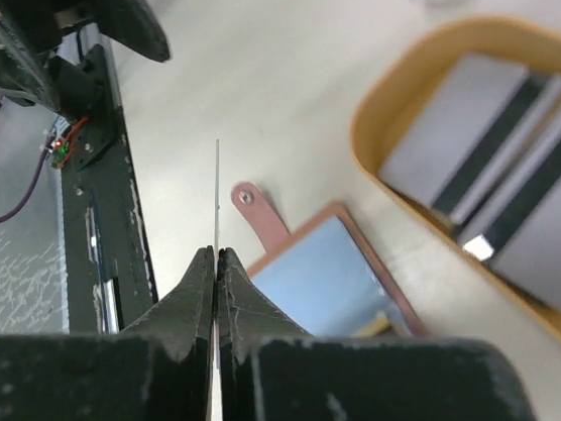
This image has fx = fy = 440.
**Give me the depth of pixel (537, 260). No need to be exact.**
0.21 m

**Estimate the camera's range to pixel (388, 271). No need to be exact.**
0.26 m

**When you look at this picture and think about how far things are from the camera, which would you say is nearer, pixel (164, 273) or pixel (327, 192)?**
pixel (327, 192)

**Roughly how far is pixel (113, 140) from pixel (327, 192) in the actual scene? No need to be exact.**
0.28 m

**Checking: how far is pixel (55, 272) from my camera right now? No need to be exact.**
0.45 m

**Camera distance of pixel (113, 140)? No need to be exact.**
0.47 m

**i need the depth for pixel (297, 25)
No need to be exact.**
0.37 m

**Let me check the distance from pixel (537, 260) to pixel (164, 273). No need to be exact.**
0.26 m

